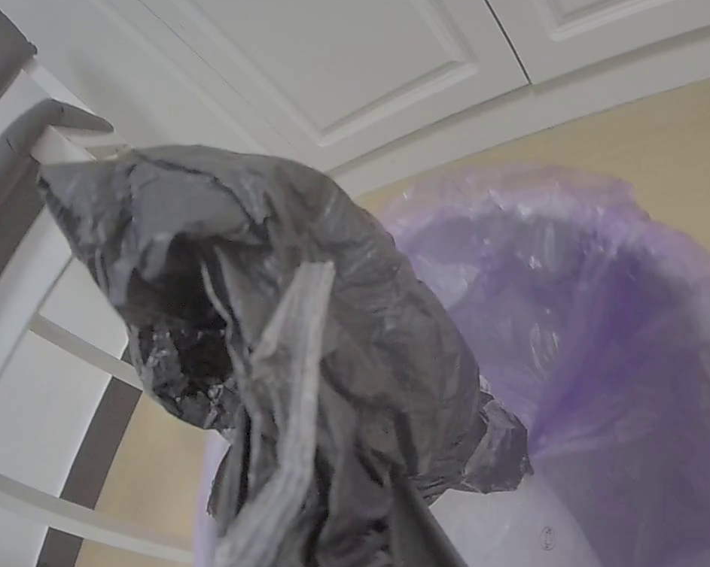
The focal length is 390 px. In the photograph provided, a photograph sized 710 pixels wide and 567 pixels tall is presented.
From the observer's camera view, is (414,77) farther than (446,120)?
No

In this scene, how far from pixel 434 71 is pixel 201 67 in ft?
1.236

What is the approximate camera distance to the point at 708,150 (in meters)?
0.325

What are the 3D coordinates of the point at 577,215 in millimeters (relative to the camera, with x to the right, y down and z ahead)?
(83, -25, 132)

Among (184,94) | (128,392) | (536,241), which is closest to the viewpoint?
(536,241)

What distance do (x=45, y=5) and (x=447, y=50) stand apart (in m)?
0.709

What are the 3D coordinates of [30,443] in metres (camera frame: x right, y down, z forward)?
(-0.773, 0.385, 0.725)

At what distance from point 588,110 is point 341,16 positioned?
0.361m

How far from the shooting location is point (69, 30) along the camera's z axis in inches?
20.82

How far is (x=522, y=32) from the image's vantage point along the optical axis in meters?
0.400

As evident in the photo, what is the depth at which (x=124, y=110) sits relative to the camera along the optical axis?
2.271 feet

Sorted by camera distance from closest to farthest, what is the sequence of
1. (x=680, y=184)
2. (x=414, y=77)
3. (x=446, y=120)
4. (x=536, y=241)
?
(x=536, y=241), (x=680, y=184), (x=414, y=77), (x=446, y=120)

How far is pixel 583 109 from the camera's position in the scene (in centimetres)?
46.6

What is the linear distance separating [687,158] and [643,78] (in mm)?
137

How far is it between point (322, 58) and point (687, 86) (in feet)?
1.655

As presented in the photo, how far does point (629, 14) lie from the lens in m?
0.331

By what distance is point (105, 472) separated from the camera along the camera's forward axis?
821mm

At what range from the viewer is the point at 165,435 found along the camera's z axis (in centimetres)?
75.6

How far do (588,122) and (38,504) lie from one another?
2.685 ft

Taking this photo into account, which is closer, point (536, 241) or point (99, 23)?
point (536, 241)

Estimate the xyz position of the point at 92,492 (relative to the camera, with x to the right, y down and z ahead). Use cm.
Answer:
(-65.3, 52.5, 79.2)

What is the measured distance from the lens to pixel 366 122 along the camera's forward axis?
592 mm
